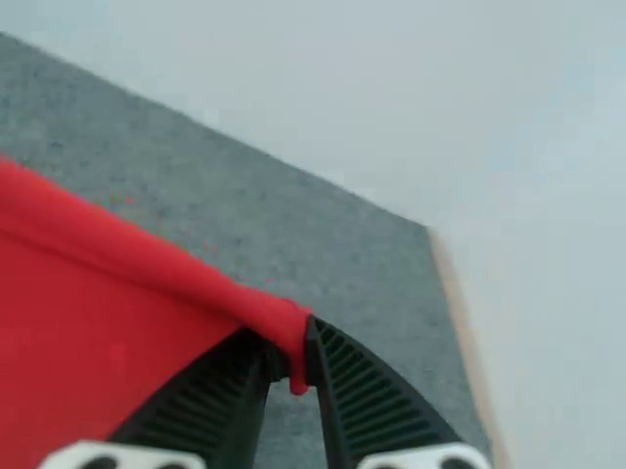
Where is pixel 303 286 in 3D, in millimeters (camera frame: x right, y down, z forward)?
(-19, 51, 435)

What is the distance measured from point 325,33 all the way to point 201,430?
45.5 cm

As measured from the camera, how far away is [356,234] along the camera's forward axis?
0.53 metres

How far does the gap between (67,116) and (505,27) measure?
43.9 cm

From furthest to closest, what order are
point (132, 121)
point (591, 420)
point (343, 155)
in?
point (343, 155), point (591, 420), point (132, 121)

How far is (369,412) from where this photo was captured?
0.09 m

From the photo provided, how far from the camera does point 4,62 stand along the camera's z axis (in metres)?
0.37

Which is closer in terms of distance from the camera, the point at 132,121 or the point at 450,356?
the point at 132,121

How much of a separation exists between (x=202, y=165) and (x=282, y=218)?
0.315ft

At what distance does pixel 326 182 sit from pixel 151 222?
9.28 inches

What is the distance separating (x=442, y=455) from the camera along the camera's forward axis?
0.07m

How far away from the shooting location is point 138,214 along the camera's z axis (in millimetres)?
370

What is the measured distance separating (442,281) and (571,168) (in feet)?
0.70

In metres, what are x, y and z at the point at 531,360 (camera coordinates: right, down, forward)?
(0.258, 0.154, 0.546)

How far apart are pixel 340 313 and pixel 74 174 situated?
0.880 ft

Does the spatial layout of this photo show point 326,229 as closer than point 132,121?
No

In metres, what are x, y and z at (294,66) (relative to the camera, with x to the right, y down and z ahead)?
(-0.031, -0.187, 0.492)

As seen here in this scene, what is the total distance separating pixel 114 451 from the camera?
7.0 cm

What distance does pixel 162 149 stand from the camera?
1.387 feet

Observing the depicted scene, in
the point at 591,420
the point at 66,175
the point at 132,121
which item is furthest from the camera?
the point at 591,420

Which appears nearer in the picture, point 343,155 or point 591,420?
point 591,420

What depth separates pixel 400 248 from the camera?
1.857 feet

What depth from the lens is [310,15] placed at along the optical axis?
1.474ft
